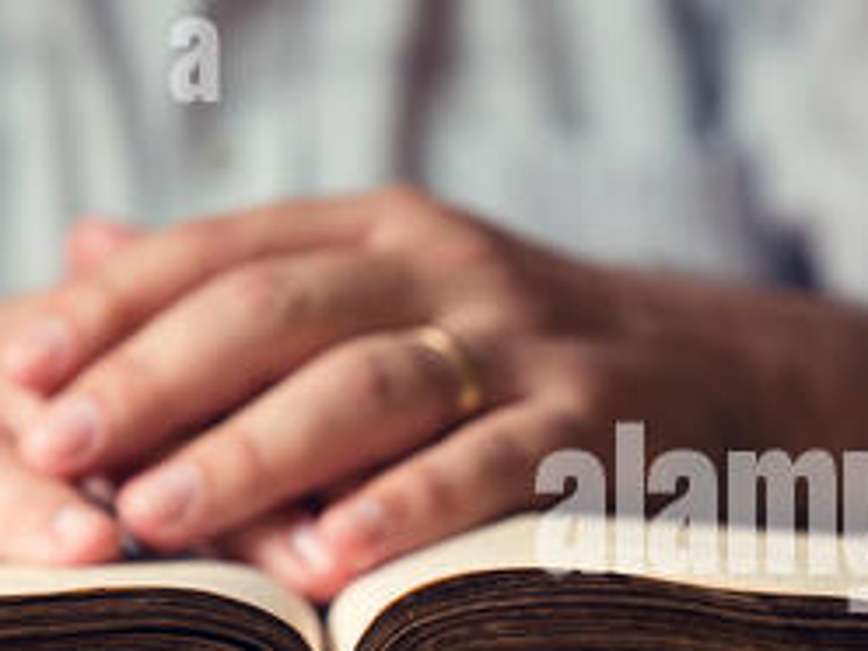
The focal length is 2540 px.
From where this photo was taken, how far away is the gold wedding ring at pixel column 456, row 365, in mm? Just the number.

457

